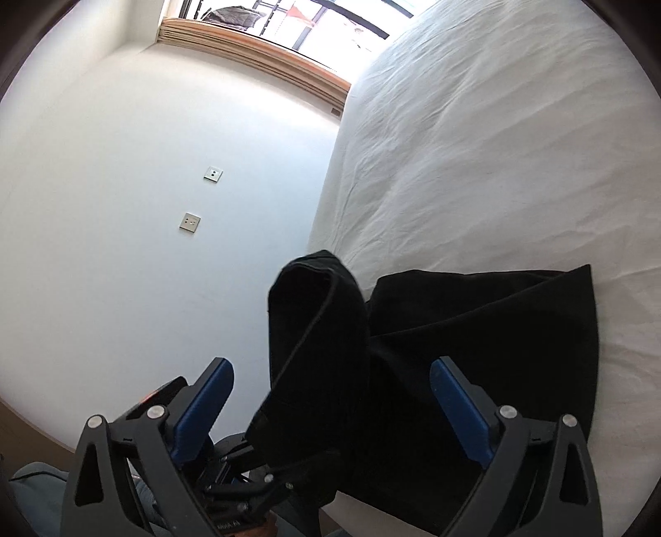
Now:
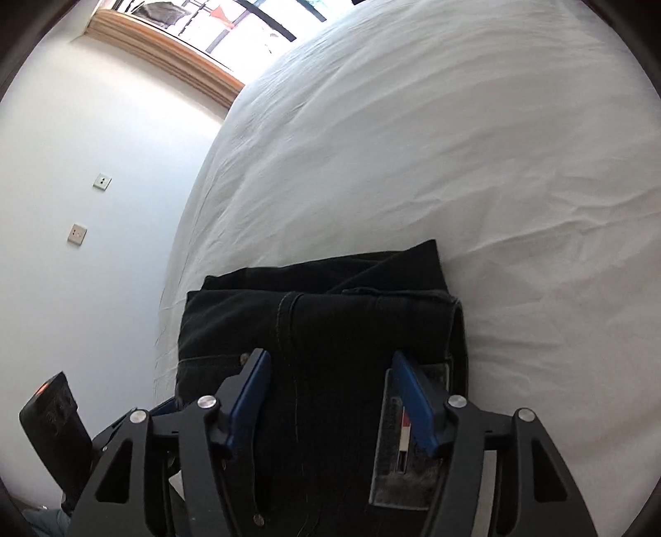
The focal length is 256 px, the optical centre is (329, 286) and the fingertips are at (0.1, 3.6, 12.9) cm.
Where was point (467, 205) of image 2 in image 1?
[612, 239]
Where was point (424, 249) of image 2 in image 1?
[582, 272]
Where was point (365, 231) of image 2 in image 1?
[539, 252]
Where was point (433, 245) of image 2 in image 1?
[588, 269]
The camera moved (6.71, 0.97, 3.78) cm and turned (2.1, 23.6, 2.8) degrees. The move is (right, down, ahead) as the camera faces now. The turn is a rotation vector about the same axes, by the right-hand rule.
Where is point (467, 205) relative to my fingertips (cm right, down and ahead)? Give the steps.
Same point in image 1: (612, 239)
Lens distortion: too large to triangulate
Depth: about 12.9 cm
Right of the camera: about 8.1 cm
Down from the camera: about -4.7 cm
Offset = (right, down, depth) - fingertips = (8.1, -4.7, 12.9) - (0.1, 3.6, 12.9) = (8.0, -8.3, 0.0) cm
Is that point where the fingertips would close? no
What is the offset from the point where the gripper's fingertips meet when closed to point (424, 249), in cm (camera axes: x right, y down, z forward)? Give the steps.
Same point in image 1: (582, 272)
Lens distortion: too large to triangulate
Depth: about 13.2 cm
Right of the camera: about 5.2 cm
Down from the camera: about -2.0 cm
Offset = (right, down, depth) - fingertips = (5.2, -2.0, 13.2) - (0.1, 3.6, 12.9) = (5.1, -5.6, 0.3) cm
Is that point where the fingertips would close? no
